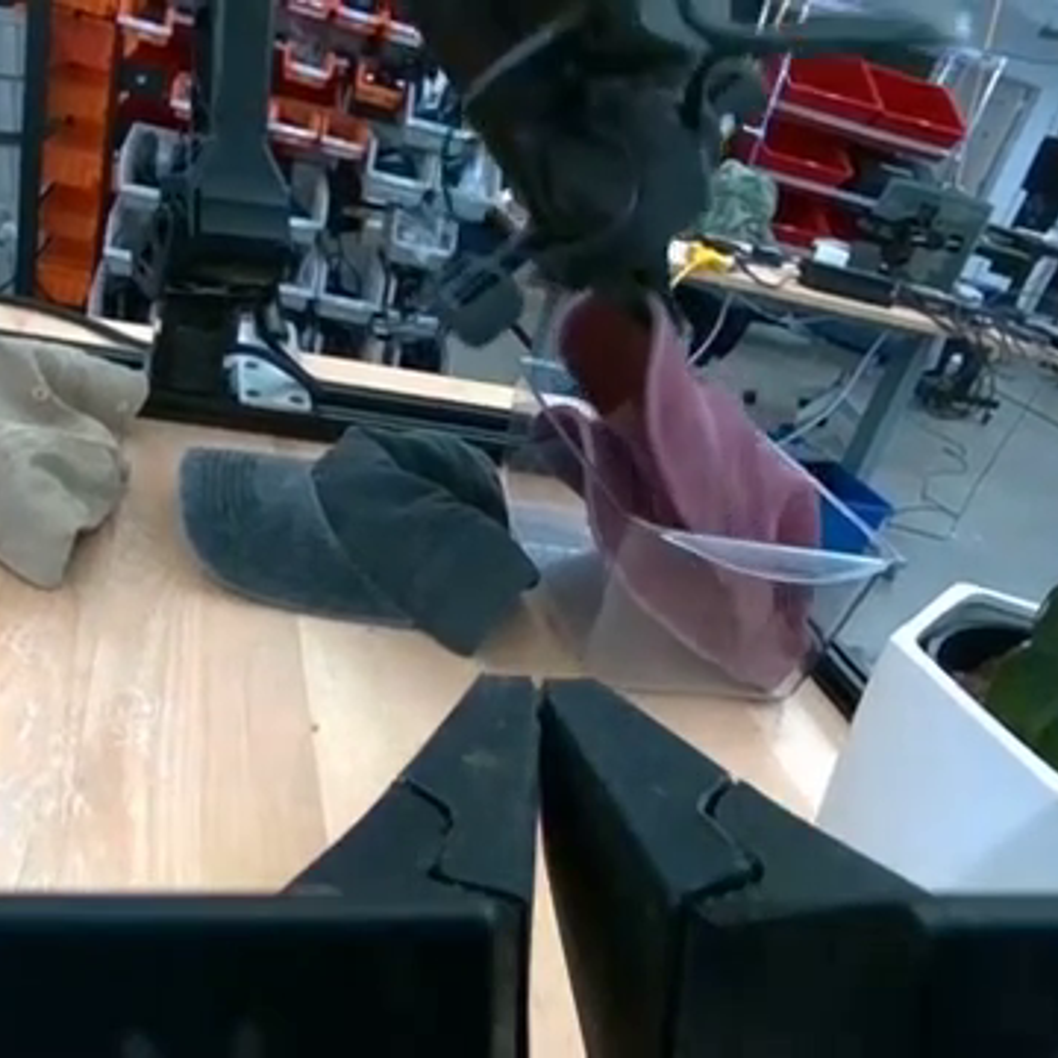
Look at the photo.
Q1. Which side of the dark grey soft cloth cap @ 357,533 do I nudge, left or right, so it ends up farther from the middle of the image?
A1. Right

Q2. Which side edge, right or left, would the dark grey soft cloth cap @ 357,533 leave the frame through if it took the longest horizontal path out?
A2. Right

